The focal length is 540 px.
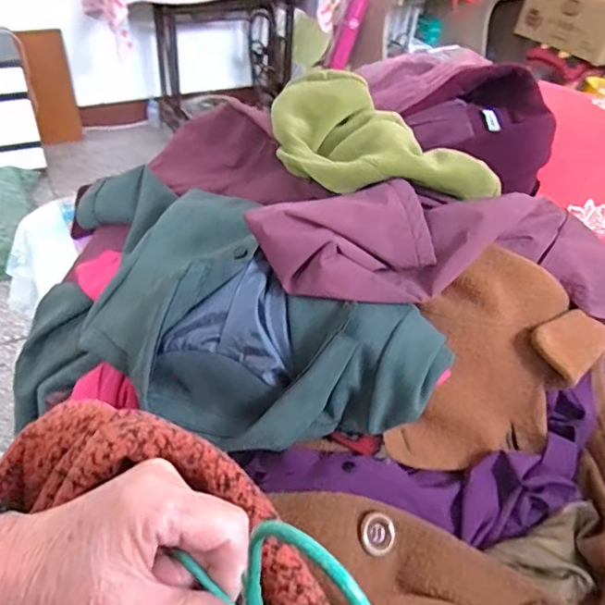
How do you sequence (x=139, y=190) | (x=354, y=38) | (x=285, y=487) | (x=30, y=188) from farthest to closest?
(x=354, y=38) → (x=30, y=188) → (x=139, y=190) → (x=285, y=487)

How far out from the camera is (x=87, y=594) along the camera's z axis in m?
0.210

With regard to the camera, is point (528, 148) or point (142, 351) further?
point (528, 148)

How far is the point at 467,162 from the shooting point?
630 millimetres

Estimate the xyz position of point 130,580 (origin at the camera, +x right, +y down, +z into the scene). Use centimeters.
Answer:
(-6.7, 10.9, 21.4)

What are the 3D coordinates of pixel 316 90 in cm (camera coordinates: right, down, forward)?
(1.9, -27.9, 71.6)

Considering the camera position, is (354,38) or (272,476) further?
(354,38)

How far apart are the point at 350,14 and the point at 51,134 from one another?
4.925 ft

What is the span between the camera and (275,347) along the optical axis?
23.31 inches

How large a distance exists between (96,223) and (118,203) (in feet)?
0.212

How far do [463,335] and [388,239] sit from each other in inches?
6.33

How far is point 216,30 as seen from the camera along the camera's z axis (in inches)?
102.27

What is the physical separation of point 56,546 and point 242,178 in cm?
76.3

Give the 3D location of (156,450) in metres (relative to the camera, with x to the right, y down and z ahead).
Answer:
(-0.069, 0.070, 0.256)

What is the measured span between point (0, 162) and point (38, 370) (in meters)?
1.664

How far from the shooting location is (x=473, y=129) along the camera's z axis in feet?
2.685

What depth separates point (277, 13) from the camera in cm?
248.5

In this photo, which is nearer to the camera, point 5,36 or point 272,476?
point 272,476

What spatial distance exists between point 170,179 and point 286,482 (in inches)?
25.25

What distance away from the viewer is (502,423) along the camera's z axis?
690 millimetres

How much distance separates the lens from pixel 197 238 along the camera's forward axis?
703 millimetres

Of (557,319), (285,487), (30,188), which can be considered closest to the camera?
(285,487)

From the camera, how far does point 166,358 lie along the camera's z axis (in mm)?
608
